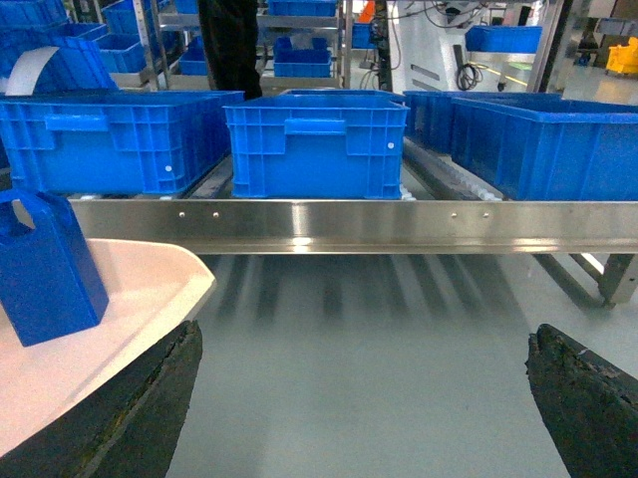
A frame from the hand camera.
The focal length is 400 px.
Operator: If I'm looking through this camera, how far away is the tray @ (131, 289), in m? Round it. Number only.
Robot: 0.29
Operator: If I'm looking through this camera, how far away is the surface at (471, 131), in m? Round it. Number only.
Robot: 0.93
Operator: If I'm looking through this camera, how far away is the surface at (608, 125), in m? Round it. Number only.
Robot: 0.69
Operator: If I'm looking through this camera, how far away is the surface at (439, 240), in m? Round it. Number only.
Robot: 0.72
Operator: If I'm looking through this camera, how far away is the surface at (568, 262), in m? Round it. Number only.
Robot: 1.34
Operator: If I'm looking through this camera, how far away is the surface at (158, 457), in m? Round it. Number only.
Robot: 0.08
